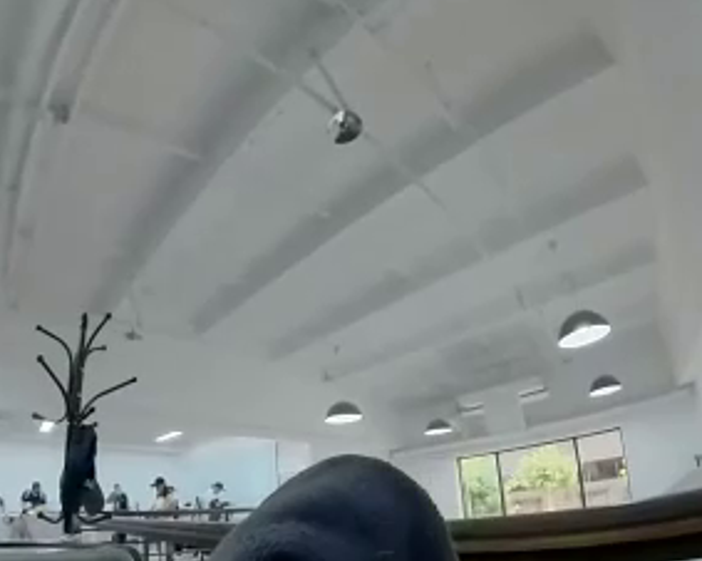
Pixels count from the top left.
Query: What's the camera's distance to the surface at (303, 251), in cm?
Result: 481.0 cm
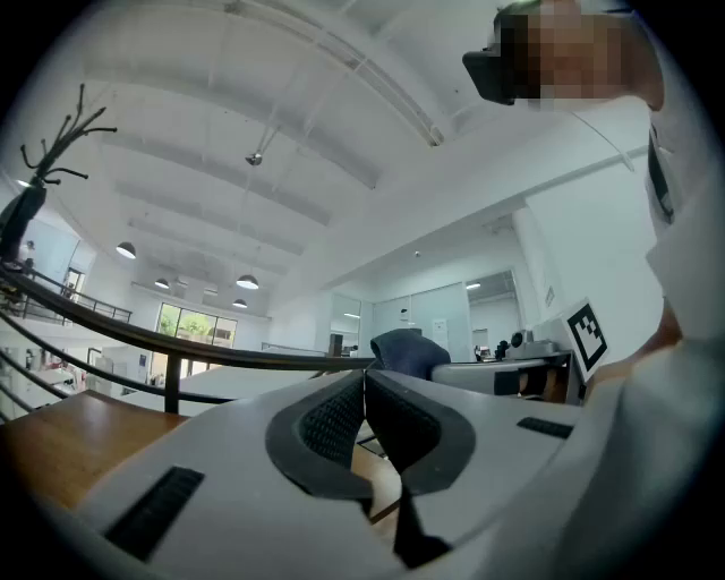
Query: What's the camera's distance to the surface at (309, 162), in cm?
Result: 277.1 cm
